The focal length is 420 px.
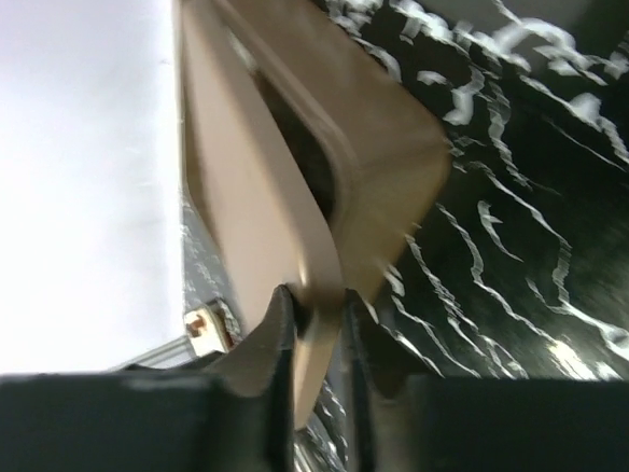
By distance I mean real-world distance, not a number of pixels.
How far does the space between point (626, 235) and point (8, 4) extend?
0.50m

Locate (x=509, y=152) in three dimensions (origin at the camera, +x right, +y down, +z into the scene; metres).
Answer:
(0.077, -0.033, 0.163)

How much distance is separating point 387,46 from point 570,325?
149mm

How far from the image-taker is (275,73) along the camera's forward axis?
0.608 feet

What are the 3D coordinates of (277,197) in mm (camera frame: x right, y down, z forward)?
(-12, -12, 138)

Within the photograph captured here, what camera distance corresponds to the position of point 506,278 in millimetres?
182

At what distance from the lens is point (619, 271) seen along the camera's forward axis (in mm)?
141

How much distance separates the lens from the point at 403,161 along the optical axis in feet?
0.56

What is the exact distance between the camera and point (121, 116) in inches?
20.69

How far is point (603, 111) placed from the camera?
13.1 cm

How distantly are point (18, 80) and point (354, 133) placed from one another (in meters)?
0.43

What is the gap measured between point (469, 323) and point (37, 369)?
3.189 ft

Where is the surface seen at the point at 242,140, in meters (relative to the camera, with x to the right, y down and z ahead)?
(-0.027, -0.036, 0.163)

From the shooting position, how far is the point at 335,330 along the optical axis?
0.445 feet

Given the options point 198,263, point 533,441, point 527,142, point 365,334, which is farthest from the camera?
point 198,263

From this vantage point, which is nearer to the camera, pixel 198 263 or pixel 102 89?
pixel 102 89

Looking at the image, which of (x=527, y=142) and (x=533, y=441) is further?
(x=527, y=142)

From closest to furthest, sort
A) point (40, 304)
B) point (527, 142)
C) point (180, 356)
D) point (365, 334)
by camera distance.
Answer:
point (365, 334), point (527, 142), point (40, 304), point (180, 356)

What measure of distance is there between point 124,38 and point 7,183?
0.769 ft

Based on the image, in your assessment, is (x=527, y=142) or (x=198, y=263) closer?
(x=527, y=142)

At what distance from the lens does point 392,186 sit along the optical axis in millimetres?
175

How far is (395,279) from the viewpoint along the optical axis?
0.25 metres
